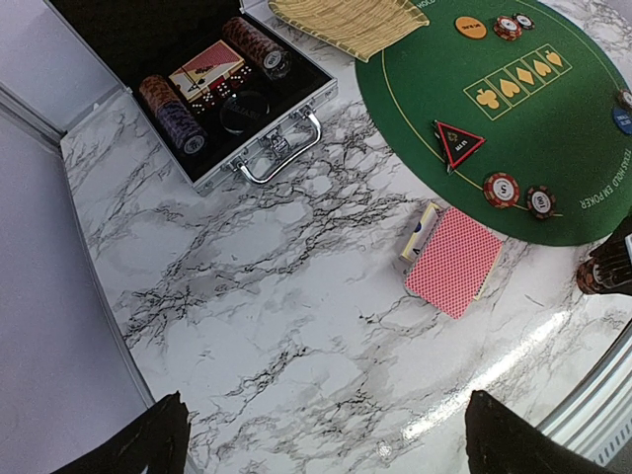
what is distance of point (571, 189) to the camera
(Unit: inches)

13.1 inches.

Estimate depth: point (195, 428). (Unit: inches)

12.2 inches.

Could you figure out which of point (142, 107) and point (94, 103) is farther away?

Point (94, 103).

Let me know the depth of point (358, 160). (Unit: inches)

14.3 inches.

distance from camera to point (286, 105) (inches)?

13.7 inches.

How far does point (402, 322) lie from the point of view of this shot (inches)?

12.6 inches.

